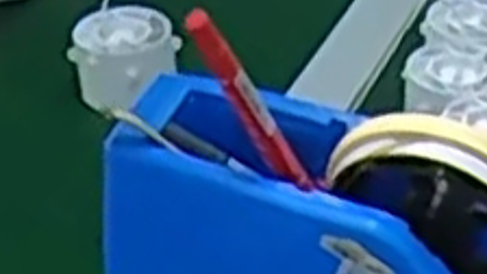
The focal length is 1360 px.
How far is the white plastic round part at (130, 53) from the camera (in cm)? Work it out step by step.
Edge pixels: (68, 58), (176, 58)
Real span ≈ 5.6 cm
Span in the image = 176 − 68 = 108 px
Distance = focal length × real span ÷ span in the image = 1360 × 5.6 ÷ 108 = 70.5 cm
